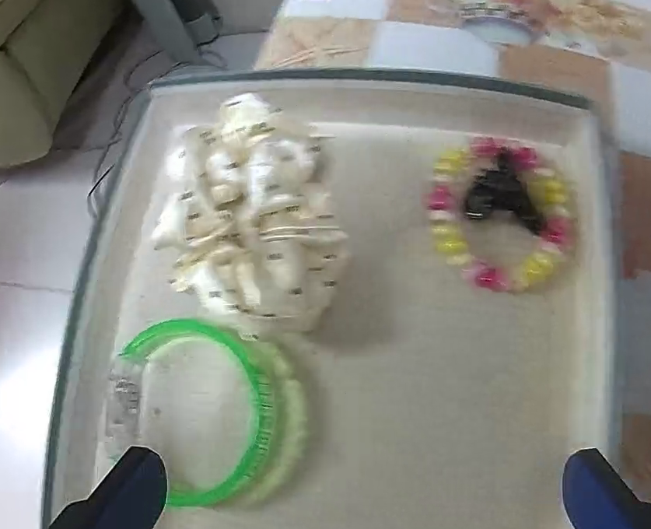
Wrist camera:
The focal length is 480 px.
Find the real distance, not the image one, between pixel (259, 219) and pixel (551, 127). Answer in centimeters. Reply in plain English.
The straight-line distance between pixel (259, 219) and pixel (551, 127) is 13.7 cm.
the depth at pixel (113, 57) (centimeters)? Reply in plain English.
The distance from the camera to pixel (113, 57) is 112.0 cm.
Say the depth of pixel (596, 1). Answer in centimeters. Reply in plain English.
The z-distance from the camera to pixel (596, 1) is 23.9 cm.
